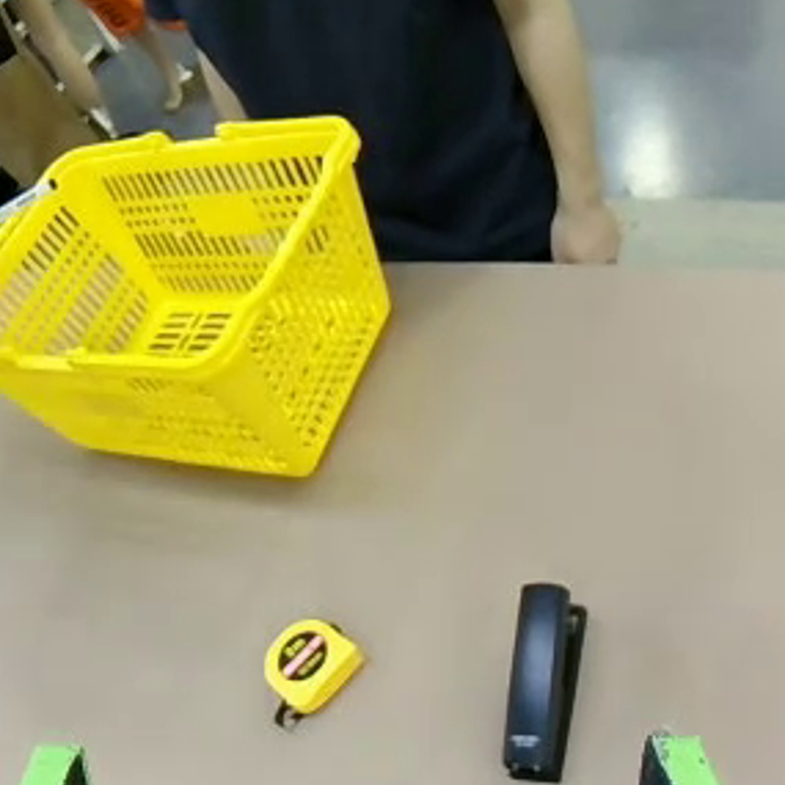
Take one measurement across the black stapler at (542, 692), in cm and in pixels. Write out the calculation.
Real size: about 11.6 cm
Opposite edges: (531, 777), (556, 586)
Size in pixels = sqrt((556 - 531)^2 + (777 - 586)^2) = 193 px
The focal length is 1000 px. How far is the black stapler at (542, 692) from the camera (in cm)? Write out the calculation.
Depth = focal length * real size / size in pixels = 1000 * 11.6 / 193 = 60.1 cm
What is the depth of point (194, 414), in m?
0.72
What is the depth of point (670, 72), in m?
2.39
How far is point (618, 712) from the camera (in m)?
0.59
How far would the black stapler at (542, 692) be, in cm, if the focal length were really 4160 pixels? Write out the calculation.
Depth = focal length * real size / size in pixels = 4160 * 11.6 / 193 = 250.0 cm
